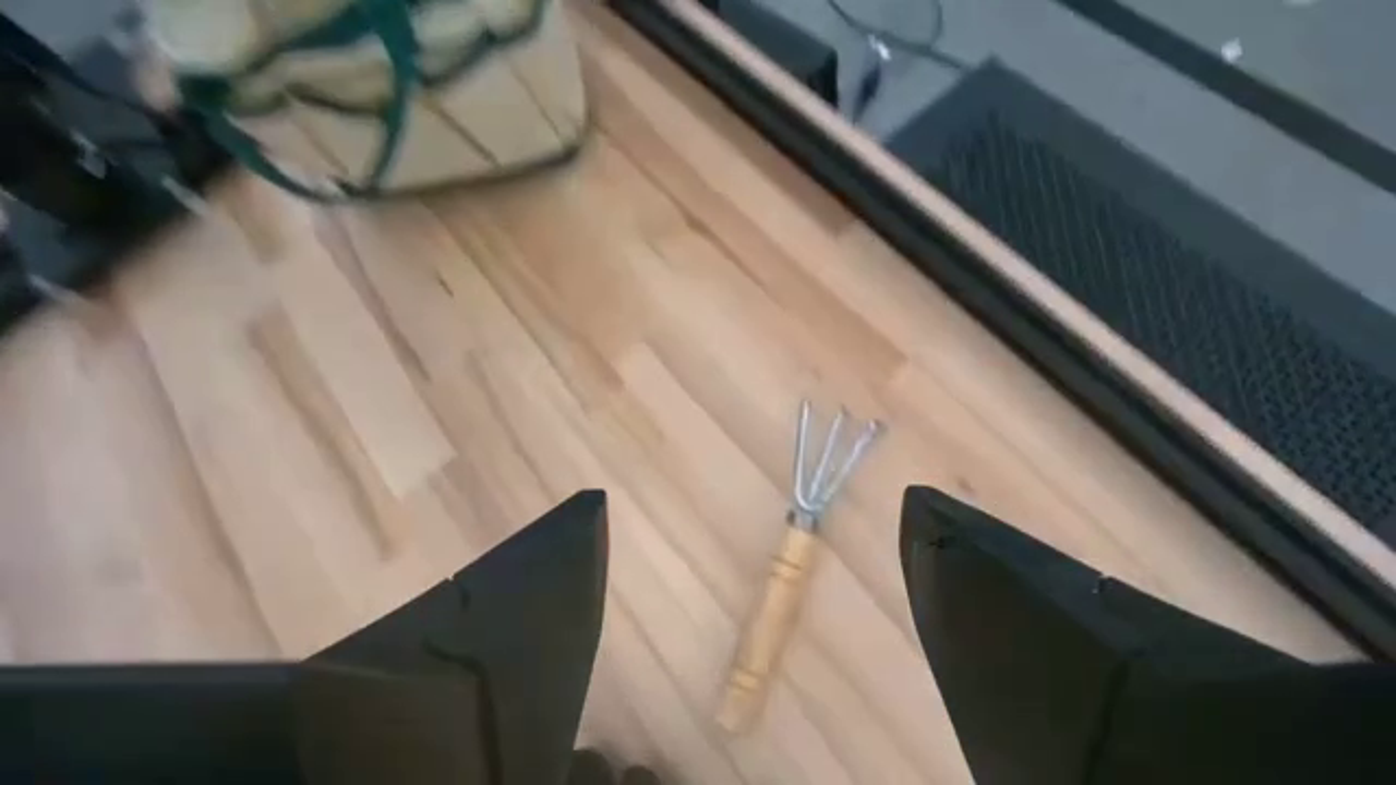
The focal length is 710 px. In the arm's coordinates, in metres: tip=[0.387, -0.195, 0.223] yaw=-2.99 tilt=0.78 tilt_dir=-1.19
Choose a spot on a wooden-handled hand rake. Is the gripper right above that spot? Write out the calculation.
Wooden-handled hand rake: at (790, 554)
Where the gripper would land: (828, 632)
Gap right in the picture ≈ -0.013 m
Gap up in the picture ≈ 0.031 m
Picture right, in the arm's axes = (cos(yaw), sin(yaw)) = (cos(-2.99), sin(-2.99)) = (-0.989, -0.151)
Picture up, in the arm's axes = (-sin(yaw), cos(yaw)) = (0.151, -0.989)
Move = gap right * picture right + gap up * picture up = -0.013 * (-0.989, -0.151) + 0.031 * (0.151, -0.989) = (0.018, -0.029) m
New position = tip + move = (0.387, -0.195) + (0.018, -0.029) = (0.405, -0.224) m
Length of the move = sqrt(0.018^2 + (-0.029)^2) = 0.034 m
Lined up (within 0.02 m)? 0.034 >= 0.02, so no
